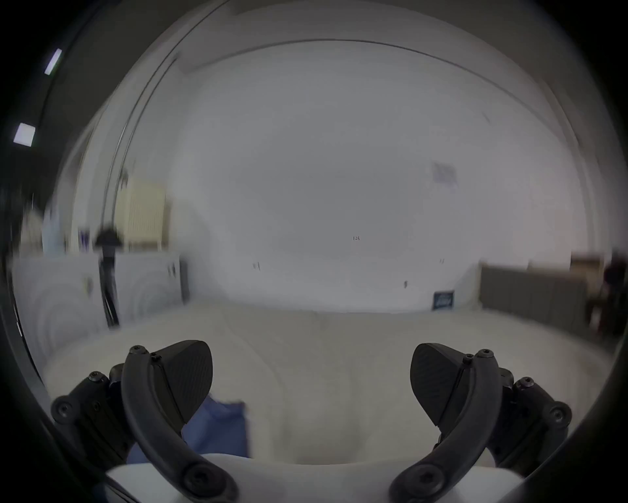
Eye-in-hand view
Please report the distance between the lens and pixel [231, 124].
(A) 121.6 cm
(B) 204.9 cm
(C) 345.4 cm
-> A
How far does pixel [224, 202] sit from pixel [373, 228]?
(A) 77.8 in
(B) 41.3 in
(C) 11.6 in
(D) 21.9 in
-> B
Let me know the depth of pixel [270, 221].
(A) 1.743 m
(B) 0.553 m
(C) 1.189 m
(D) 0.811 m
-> C
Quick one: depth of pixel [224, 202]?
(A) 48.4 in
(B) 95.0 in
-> A
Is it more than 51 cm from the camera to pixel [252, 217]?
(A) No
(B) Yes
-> B
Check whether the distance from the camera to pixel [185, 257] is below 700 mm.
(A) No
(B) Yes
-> A
